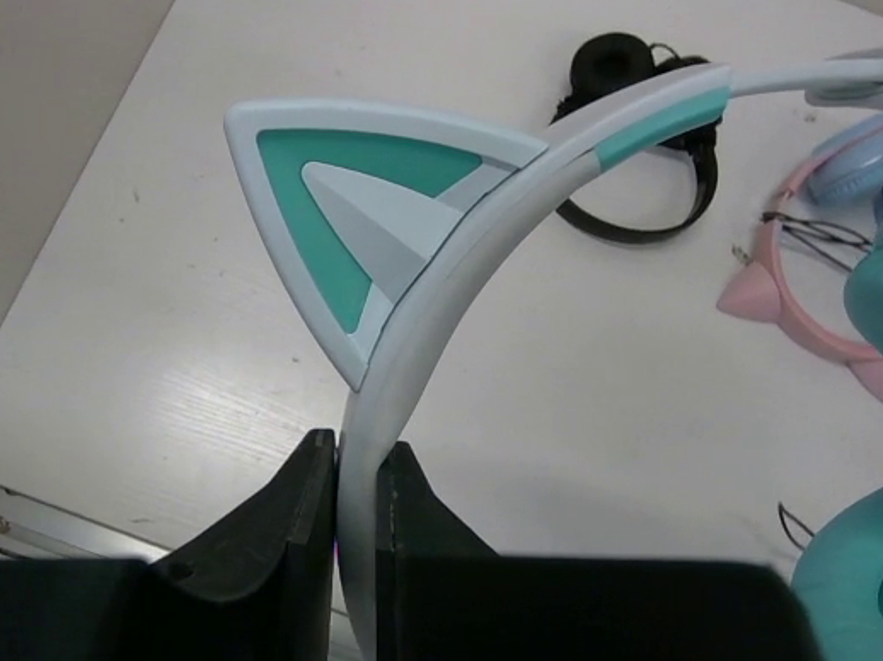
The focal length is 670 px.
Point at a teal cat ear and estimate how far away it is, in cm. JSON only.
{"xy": [358, 189], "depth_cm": 12.3}
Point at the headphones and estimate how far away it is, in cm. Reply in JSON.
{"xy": [612, 62], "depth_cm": 55.5}
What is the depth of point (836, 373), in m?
0.561
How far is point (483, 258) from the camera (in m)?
0.125
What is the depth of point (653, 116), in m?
0.119
